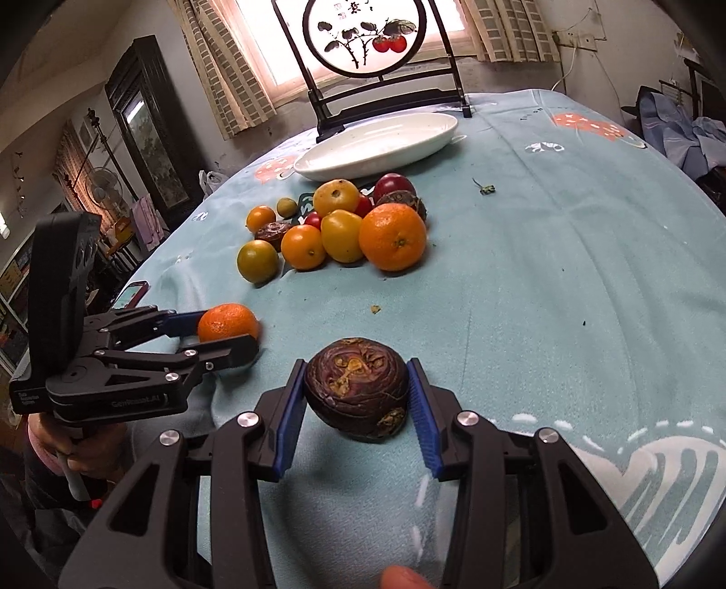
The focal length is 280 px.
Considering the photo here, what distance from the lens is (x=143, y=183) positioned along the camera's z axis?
147.0 centimetres

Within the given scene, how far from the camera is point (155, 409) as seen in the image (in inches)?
3.93

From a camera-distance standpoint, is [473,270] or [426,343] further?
[473,270]

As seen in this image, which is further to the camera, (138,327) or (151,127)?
(151,127)

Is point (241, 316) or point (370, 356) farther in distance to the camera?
point (241, 316)

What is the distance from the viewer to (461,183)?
0.25 m

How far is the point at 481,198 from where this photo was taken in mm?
218

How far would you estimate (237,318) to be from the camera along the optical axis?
0.17 metres

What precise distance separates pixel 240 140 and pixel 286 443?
173.0 centimetres

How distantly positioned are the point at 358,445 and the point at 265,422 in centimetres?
5.1

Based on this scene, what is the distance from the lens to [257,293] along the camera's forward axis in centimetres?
22.8

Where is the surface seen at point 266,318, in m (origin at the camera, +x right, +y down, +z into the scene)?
(-0.070, 0.017, 0.200)

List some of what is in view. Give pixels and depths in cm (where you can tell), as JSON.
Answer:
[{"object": "wrinkled dark purple passion fruit", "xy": [356, 395], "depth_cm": 9.8}, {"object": "framed ornament stand", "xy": [363, 41]}, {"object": "phone", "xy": [130, 295], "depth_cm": 34.6}]

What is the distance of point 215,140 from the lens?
136.4cm

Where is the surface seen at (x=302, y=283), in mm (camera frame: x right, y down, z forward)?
(-44, -10, 214)

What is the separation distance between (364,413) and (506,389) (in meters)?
0.06

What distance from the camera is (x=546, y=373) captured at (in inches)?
4.03

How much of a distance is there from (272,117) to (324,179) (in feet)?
4.14
